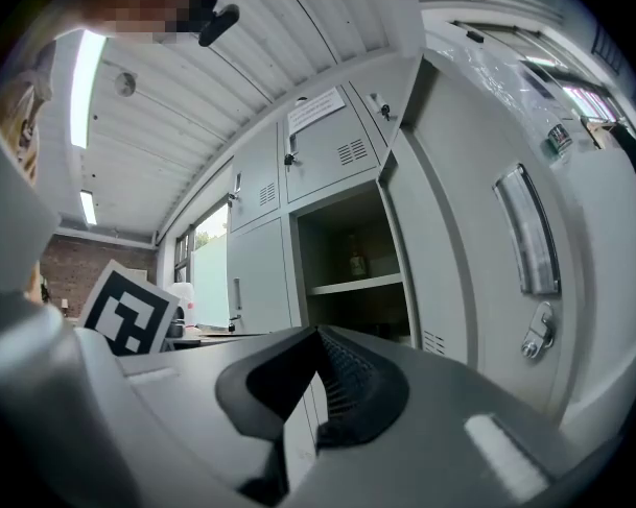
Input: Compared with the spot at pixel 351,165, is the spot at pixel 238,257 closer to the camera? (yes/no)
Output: No
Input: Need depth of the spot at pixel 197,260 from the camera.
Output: About 93.9 inches
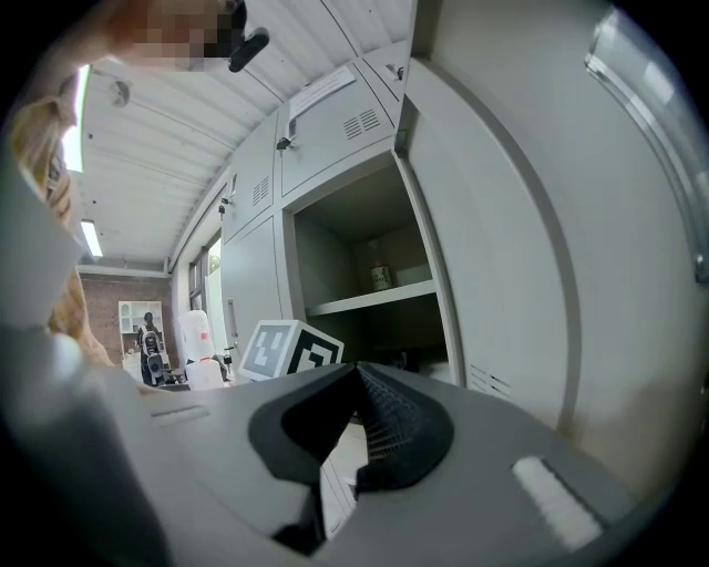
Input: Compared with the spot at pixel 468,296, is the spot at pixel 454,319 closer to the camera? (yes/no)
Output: No
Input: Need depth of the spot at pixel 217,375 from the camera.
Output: About 45.6 inches
